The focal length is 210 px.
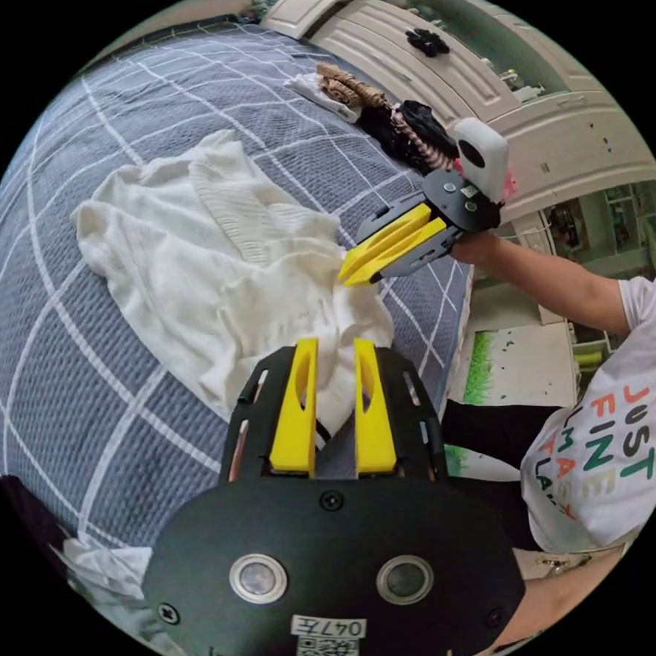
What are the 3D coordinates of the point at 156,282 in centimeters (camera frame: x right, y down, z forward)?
(-15.4, -4.3, 14.7)

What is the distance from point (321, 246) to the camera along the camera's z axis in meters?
0.23

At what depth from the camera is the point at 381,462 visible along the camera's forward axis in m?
0.06

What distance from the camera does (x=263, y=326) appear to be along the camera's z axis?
0.628 feet

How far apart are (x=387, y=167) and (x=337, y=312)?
0.45 metres

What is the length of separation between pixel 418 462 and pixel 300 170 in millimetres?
384

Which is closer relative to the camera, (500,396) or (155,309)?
(155,309)

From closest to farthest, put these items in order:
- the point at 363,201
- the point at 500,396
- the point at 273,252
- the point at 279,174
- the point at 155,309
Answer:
the point at 155,309 < the point at 273,252 < the point at 279,174 < the point at 363,201 < the point at 500,396

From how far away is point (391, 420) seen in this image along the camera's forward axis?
72 millimetres

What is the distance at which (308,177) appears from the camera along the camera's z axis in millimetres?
285

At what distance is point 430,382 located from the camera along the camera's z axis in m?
0.36

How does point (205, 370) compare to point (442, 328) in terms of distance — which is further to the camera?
point (442, 328)

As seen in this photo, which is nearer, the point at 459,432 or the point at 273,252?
the point at 273,252

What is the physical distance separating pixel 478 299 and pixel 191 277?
204.4cm

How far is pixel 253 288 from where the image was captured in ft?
0.60

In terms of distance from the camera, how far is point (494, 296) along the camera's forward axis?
4.669 ft

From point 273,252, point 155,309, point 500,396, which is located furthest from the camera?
point 500,396

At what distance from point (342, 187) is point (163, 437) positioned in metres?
0.44

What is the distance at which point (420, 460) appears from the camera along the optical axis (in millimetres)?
58

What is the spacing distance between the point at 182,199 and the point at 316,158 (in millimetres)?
250

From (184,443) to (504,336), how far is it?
5.669 ft

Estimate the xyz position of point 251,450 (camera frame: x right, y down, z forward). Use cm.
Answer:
(-2.7, 4.2, 6.2)

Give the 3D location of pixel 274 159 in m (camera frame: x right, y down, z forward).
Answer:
(-0.085, -0.264, 0.258)
